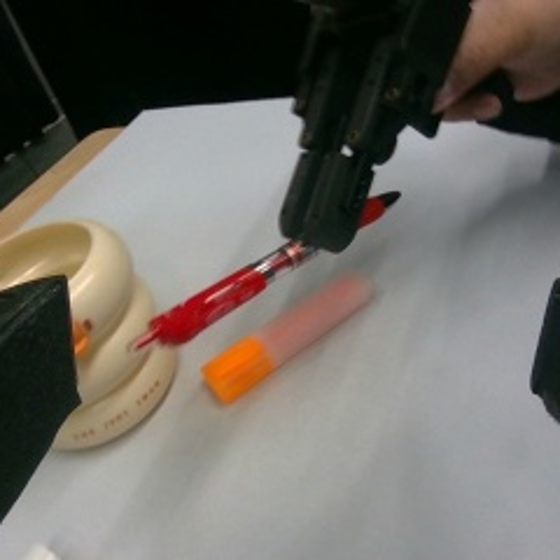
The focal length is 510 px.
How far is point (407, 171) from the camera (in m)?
0.412
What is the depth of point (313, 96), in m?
0.240
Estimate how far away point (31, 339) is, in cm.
7.9
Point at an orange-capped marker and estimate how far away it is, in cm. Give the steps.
Pixel: (285, 339)
Opposite edges: (211, 388), (365, 279)
Apparent size = √((365 - 211)² + (388 - 279)²) = 189 px
Real size ≈ 11.5 cm
Depth = focal length · real size / apparent size = 510 · 11.5 / 189 = 31.0 cm
